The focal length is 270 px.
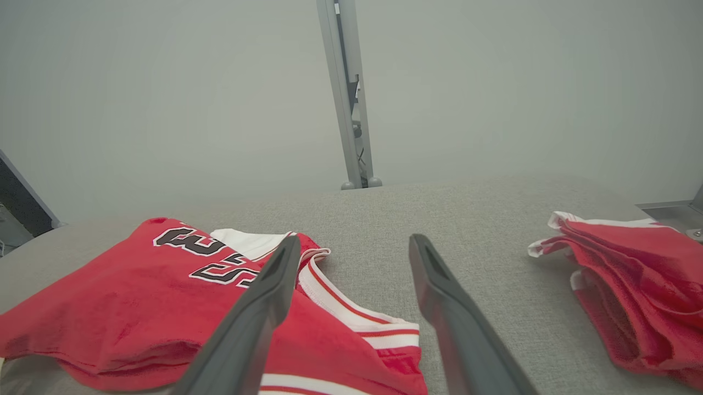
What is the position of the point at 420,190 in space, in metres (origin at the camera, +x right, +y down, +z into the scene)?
(0.110, -0.046, 0.425)

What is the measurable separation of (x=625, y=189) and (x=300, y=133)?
35.67 inches

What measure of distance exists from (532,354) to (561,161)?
70.5 cm

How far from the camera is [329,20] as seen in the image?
0.555m

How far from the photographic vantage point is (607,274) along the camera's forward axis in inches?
6.93

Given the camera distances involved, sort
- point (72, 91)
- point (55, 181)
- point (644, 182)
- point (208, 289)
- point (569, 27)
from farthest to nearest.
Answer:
point (55, 181)
point (644, 182)
point (72, 91)
point (569, 27)
point (208, 289)

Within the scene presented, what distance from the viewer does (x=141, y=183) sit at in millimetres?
779

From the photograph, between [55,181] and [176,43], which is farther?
[55,181]

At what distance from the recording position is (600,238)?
18.8cm

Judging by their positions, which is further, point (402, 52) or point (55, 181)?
point (55, 181)

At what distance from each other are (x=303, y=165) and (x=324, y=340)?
24.18 inches

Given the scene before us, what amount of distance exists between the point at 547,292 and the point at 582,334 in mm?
41

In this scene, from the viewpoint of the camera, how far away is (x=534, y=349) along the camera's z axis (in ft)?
0.628

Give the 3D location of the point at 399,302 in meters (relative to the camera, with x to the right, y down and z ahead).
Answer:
(0.043, 0.073, 0.239)

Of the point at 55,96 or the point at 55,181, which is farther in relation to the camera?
the point at 55,181

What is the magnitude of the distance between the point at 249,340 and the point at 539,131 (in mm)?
806

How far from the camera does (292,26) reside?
56.0 cm

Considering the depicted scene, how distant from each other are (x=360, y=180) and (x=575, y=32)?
0.571m

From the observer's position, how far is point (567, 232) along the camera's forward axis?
0.212m

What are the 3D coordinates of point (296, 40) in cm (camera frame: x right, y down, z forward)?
(-11.4, -38.5, 57.5)

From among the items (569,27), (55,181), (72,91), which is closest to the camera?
(569,27)

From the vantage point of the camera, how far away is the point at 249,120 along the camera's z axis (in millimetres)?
673

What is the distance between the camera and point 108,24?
560mm
